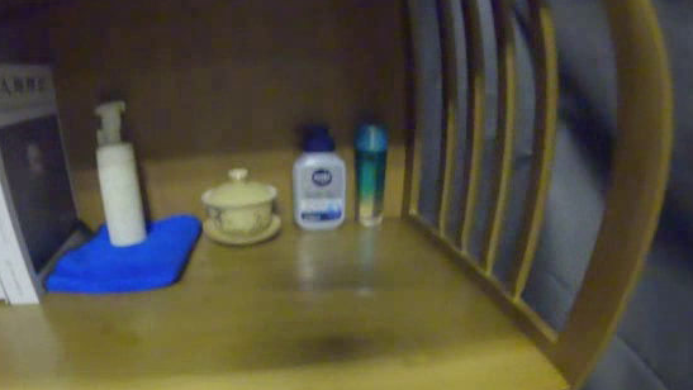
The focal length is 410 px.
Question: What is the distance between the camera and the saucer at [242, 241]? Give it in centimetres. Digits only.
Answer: 42.0

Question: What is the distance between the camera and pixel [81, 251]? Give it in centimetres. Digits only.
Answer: 35.1

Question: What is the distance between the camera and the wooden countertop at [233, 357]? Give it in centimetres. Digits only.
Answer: 24.5

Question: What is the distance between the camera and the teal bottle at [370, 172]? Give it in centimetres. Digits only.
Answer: 49.7

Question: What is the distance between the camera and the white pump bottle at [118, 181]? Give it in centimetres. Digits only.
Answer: 39.1

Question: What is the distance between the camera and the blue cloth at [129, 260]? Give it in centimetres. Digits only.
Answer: 34.9

